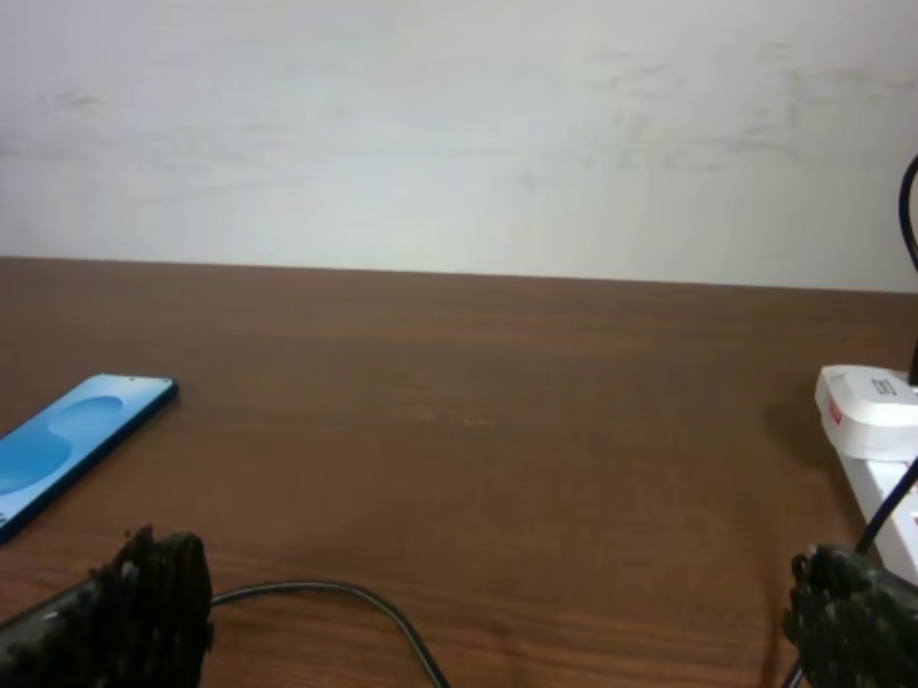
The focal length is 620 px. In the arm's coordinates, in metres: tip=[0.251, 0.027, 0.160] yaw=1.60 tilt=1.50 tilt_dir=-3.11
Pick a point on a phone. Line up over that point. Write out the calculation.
Phone: at (4, 486)
Spot straight below the gripper: below the picture
Error right in the picture ≈ -0.302 m
Error up in the picture ≈ 0.206 m
Picture right, in the arm's axes = (cos(yaw), sin(yaw)) = (cos(1.60), sin(1.60)) = (-0.029, 1.000)
Picture up, in the arm's axes = (-sin(yaw), cos(yaw)) = (-1.000, -0.029)
Move = error right * picture right + error up * picture up = -0.302 * (-0.029, 1.000) + 0.206 * (-1.000, -0.029) = (-0.197, -0.308) m
Target = tip + move = (0.251, 0.027) + (-0.197, -0.308) = (0.054, -0.281) m
Distance to move = sqrt((-0.197)^2 + (-0.308)^2) = 0.366 m
Already lined up (within 0.02 m)? 0.366 >= 0.02, so no
